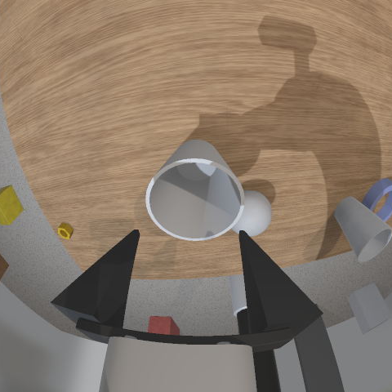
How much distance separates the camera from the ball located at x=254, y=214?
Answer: Roughly 8 inches.
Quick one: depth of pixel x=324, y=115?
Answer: About 7 inches.
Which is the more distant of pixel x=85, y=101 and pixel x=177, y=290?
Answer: Farther: pixel x=177, y=290
